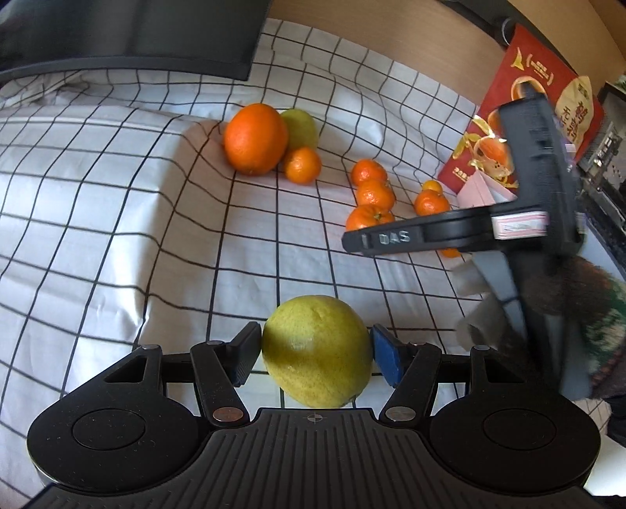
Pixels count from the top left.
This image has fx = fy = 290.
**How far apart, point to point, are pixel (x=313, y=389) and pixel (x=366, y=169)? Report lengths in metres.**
about 0.279 m

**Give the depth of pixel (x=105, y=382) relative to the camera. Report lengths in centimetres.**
about 6.1 cm

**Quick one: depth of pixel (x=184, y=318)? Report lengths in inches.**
about 6.8 in

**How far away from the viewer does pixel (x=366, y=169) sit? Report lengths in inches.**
about 13.3 in

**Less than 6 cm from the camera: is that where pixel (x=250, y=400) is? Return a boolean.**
false

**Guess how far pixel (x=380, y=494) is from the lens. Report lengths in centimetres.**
about 3.7 cm

